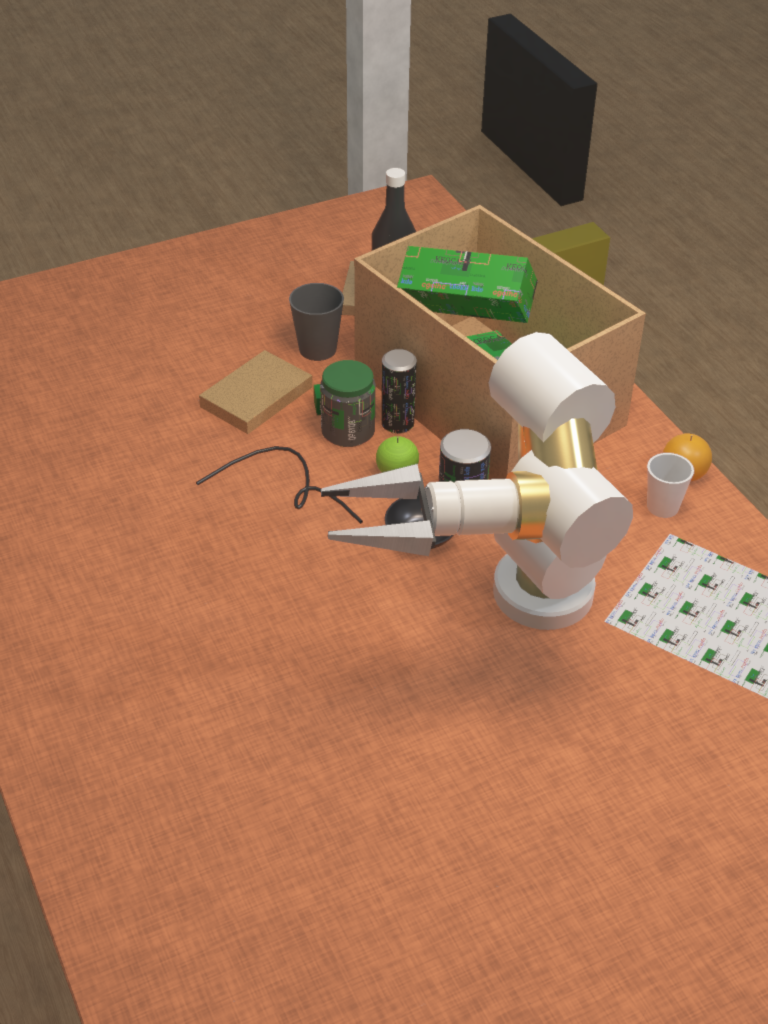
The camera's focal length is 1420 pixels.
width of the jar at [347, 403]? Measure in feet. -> approximately 0.3 ft
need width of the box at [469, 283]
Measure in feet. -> approximately 0.3 ft
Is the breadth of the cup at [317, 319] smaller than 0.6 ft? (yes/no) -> yes
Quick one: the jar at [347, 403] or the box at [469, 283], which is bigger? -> the box
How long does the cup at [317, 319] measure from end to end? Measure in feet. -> approximately 0.4 ft
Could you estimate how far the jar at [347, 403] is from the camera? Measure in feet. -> approximately 7.1 ft
